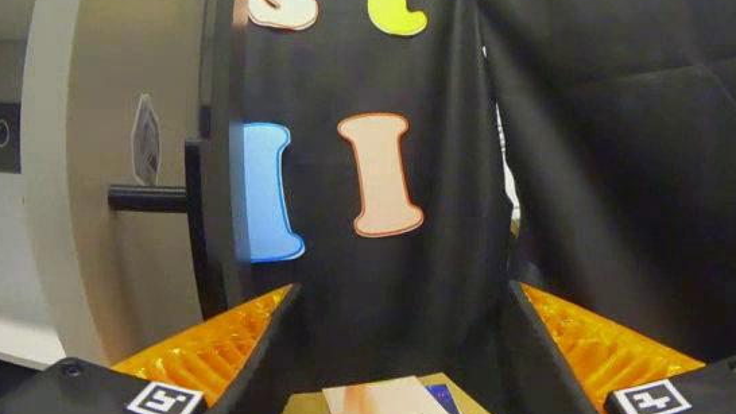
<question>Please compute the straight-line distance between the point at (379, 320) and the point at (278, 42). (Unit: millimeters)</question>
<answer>736 mm</answer>
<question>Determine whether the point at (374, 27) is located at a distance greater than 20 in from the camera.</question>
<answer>Yes</answer>
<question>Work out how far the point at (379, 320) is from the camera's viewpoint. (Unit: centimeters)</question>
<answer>97.2 cm</answer>
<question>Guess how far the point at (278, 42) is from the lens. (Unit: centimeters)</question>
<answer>83.6 cm</answer>
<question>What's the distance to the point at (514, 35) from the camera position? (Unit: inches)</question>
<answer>35.0 in</answer>
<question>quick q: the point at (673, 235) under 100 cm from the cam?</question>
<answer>Yes</answer>
